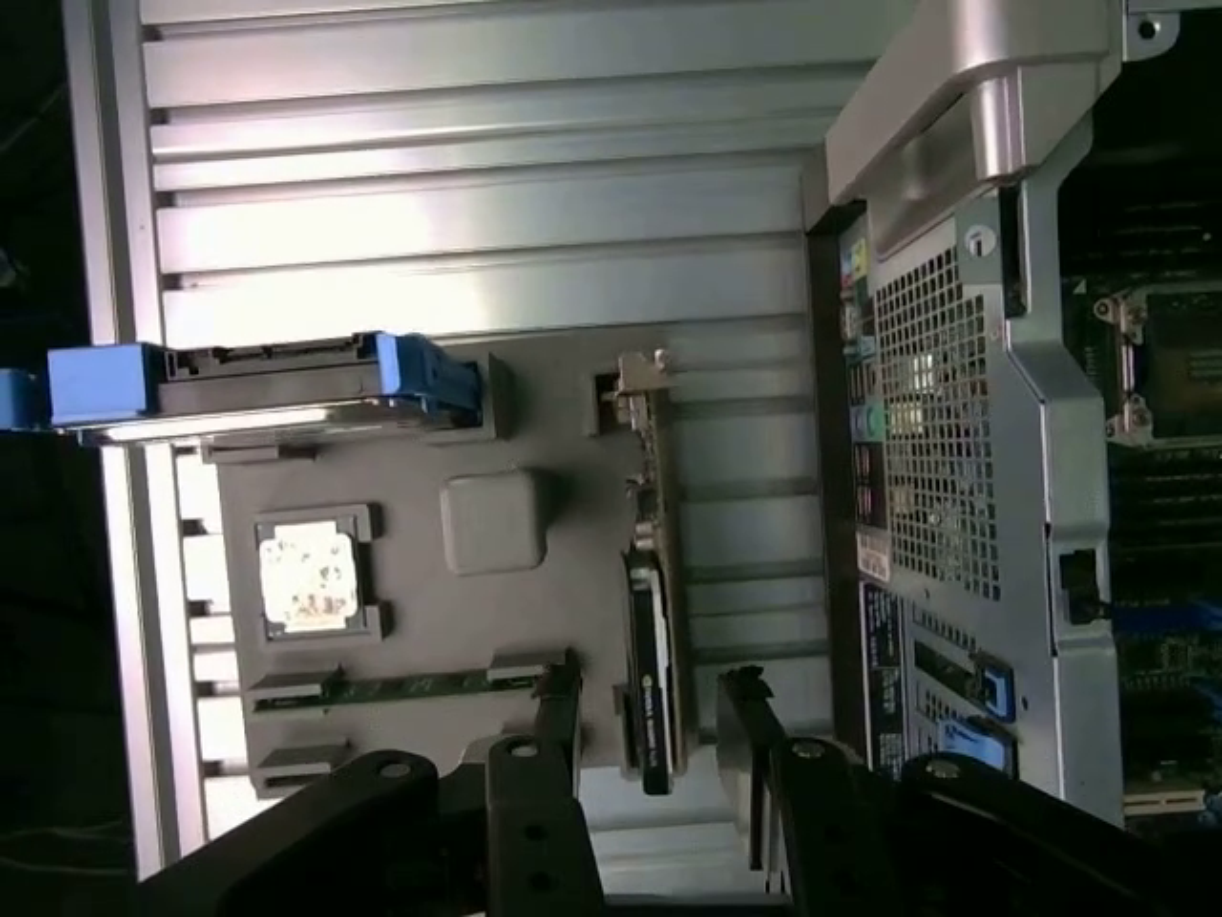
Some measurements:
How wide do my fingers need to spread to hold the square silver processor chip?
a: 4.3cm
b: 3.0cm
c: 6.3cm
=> a
